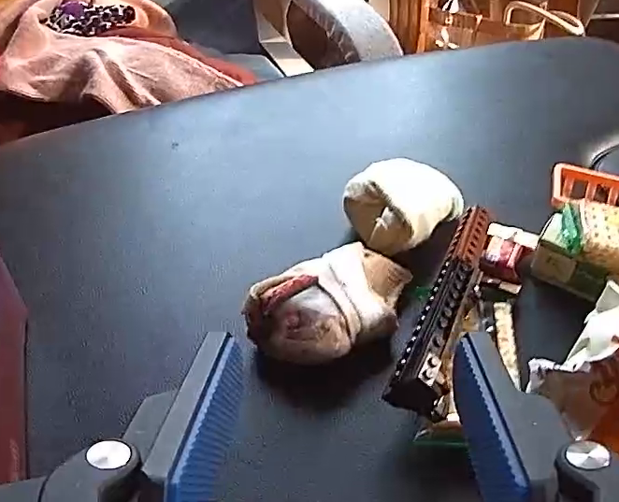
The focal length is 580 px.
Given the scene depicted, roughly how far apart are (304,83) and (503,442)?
48.9 centimetres

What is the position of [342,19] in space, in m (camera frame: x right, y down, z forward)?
(0.039, -0.288, 0.674)

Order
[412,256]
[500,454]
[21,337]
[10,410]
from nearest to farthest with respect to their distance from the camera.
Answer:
[500,454] < [10,410] < [21,337] < [412,256]

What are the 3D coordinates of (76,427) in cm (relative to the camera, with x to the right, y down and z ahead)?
(-12.5, 9.6, 28.0)

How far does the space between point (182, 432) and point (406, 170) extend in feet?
0.990

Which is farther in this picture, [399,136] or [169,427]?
[399,136]

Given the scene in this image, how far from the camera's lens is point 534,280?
13.66 inches

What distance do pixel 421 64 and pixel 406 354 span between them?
0.386 m

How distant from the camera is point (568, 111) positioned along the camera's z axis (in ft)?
1.629

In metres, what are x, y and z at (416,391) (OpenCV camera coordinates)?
(0.047, 0.063, 0.247)

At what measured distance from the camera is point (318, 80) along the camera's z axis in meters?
0.537

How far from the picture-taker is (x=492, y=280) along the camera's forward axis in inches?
13.01

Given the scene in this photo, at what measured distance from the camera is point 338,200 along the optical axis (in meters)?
0.408

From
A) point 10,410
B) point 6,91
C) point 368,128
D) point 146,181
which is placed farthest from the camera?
point 6,91

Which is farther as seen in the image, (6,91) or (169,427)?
(6,91)

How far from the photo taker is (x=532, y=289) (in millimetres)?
341

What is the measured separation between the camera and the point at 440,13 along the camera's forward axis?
100.4 cm

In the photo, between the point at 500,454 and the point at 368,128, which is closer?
the point at 500,454

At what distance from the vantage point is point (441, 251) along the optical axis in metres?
0.369

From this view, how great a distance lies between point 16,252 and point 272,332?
8.34 inches

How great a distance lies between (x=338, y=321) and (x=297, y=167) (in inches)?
7.06

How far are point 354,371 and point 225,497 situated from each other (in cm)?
9.7

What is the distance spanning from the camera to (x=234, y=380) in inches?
4.73
